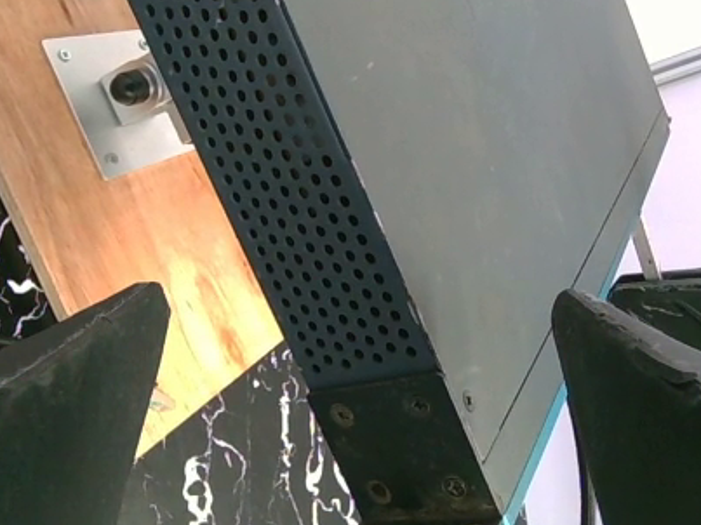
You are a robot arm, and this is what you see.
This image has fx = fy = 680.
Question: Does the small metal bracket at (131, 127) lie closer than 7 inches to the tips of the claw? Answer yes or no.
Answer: no

